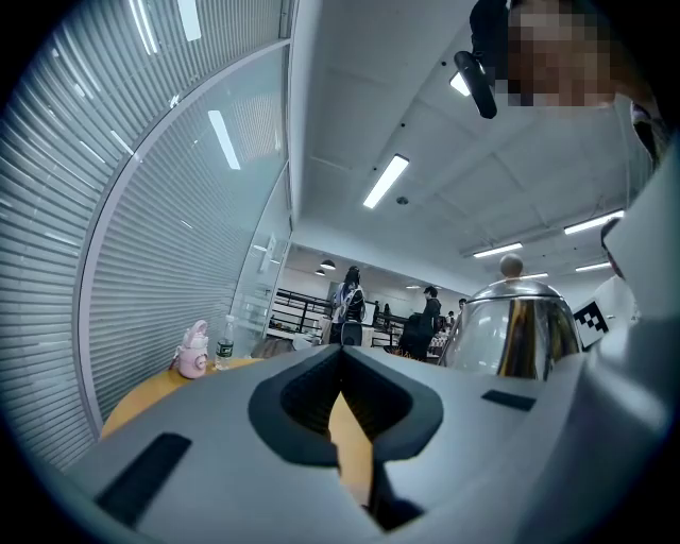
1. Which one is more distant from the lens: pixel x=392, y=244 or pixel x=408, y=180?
Pixel x=392, y=244.
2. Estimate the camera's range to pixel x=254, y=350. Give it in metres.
About 2.34 meters.
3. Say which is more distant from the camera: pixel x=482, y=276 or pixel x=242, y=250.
Pixel x=482, y=276.
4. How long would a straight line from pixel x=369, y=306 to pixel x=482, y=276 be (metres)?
About 5.43 meters.
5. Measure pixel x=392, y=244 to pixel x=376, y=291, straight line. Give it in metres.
About 2.33 meters.
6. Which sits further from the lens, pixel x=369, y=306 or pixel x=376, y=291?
Pixel x=376, y=291.
